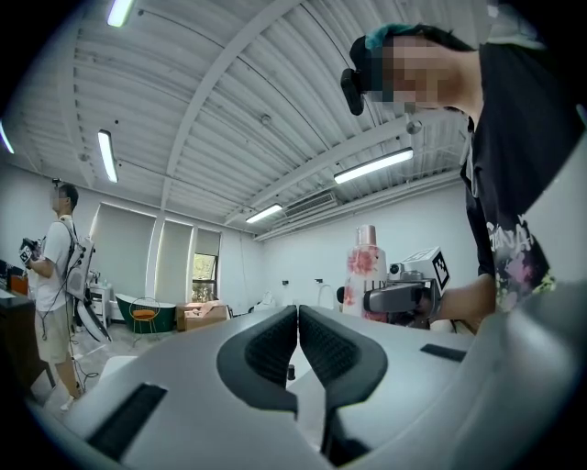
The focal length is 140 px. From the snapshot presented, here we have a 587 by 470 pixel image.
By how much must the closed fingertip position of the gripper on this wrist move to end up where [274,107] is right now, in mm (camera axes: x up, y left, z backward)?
(1607, 245, -1214)

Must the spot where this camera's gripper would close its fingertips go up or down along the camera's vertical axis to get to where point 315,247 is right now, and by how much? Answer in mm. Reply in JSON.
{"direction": "down", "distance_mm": 281}

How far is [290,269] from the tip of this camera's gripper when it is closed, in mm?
4168

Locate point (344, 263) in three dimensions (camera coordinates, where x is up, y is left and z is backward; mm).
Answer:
(-697, -1221, -3220)

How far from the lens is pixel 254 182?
2682 millimetres

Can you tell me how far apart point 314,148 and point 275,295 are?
4175 millimetres

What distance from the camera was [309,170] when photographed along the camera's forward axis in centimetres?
216.2

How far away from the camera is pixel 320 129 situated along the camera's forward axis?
164.1cm

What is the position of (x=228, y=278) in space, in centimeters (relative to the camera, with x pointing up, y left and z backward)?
(-134.8, 203.2, -397.0)

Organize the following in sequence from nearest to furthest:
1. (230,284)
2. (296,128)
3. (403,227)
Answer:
(296,128) → (403,227) → (230,284)

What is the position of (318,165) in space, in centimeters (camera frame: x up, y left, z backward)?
(111.8, -39.3, -206.4)

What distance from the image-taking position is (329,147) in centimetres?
191.2

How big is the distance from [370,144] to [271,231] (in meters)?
3.505

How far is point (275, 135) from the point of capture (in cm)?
170.0

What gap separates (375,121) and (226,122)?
2.006 m

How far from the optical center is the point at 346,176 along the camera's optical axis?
2.002 metres

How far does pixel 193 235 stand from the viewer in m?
3.527

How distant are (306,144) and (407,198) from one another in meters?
2.523

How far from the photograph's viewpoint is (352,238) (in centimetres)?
322.3

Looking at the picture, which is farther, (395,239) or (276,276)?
(276,276)

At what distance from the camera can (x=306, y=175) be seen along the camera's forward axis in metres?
2.269

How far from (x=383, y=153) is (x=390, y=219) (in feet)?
4.856

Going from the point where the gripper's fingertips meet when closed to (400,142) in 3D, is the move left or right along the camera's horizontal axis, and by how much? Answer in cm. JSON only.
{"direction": "right", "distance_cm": 168.7}

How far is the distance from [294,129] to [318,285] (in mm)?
3395

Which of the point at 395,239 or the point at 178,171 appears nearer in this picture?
the point at 178,171

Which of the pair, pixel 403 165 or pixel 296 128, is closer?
pixel 296 128

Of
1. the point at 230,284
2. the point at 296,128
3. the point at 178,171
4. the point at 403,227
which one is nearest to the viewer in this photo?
the point at 296,128
